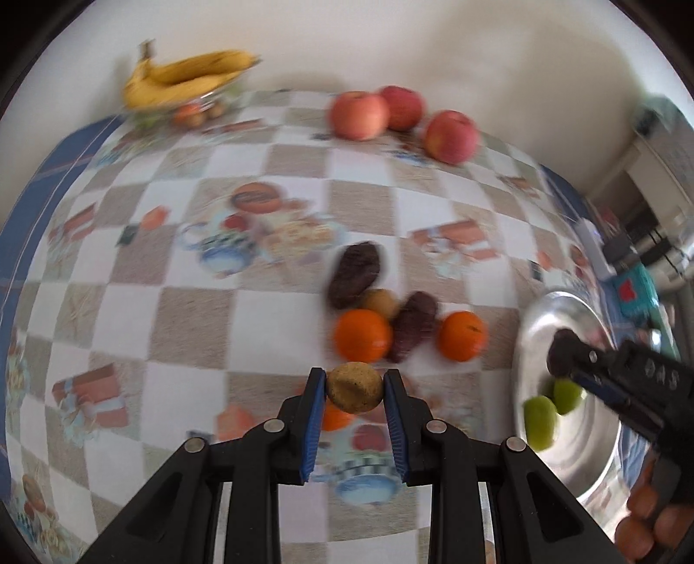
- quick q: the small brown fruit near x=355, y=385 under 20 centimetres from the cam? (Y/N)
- Y.
